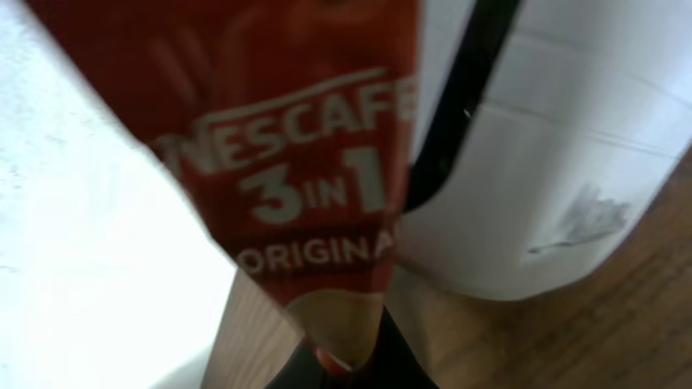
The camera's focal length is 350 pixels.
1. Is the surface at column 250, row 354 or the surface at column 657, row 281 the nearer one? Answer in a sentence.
Comparing how far the surface at column 250, row 354 and the surface at column 657, row 281 are from the camera, the nearer is the surface at column 657, row 281.
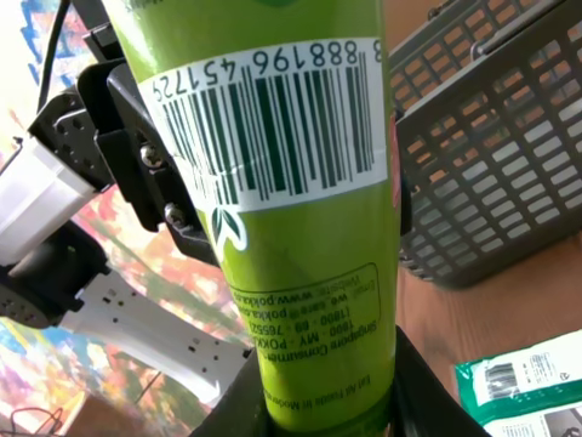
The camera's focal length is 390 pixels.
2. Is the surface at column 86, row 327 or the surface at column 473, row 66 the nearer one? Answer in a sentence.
Comparing how far the surface at column 86, row 327 and the surface at column 473, row 66 are from the camera, the nearer is the surface at column 473, row 66.
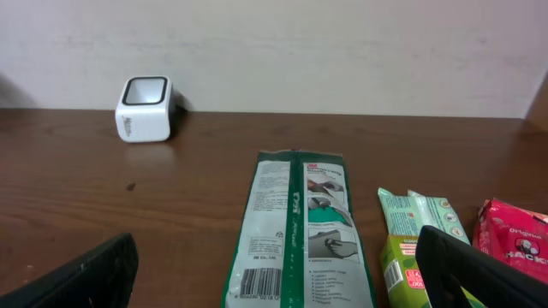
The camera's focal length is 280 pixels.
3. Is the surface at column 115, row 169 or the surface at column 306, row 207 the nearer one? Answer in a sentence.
Comparing how far the surface at column 115, row 169 and the surface at column 306, row 207 are from the camera, the nearer is the surface at column 306, row 207.
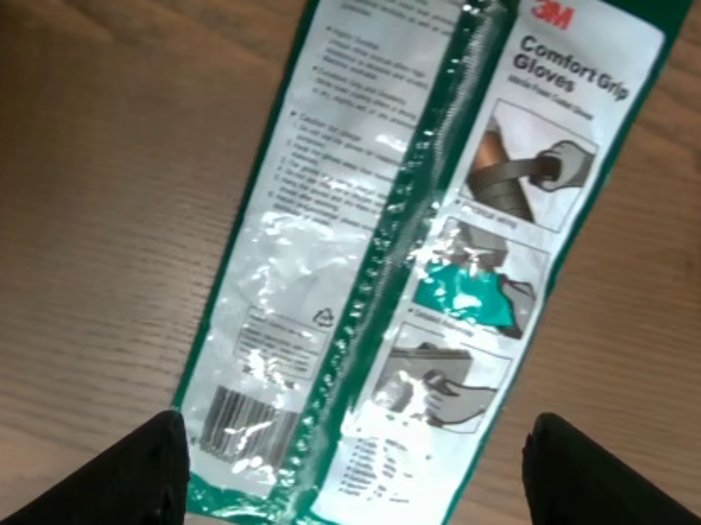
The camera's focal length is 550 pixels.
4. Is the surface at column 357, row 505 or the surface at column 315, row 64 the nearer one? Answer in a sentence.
Comparing how far the surface at column 357, row 505 and the surface at column 315, row 64 are from the camera, the nearer is the surface at column 315, row 64.
